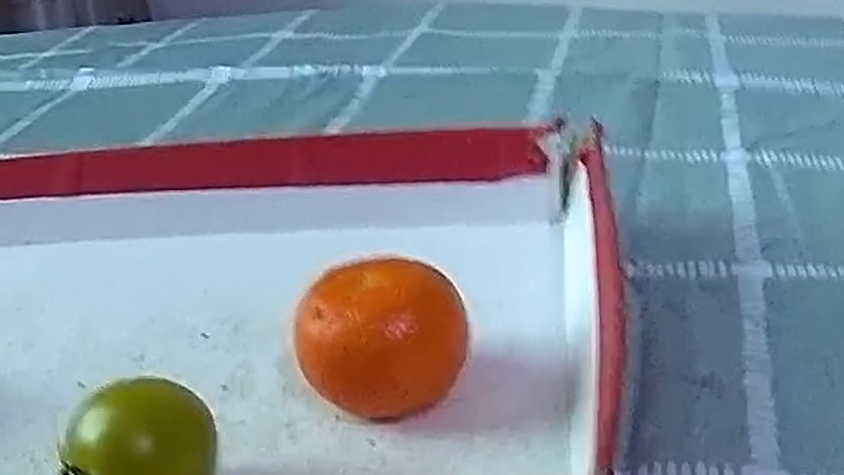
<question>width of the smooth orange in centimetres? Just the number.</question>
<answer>4.4</answer>
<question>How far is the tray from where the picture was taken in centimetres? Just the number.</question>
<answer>34.3</answer>
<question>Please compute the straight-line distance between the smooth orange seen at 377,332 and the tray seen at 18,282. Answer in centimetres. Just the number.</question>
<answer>16.5</answer>
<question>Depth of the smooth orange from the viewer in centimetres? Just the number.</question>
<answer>24.8</answer>
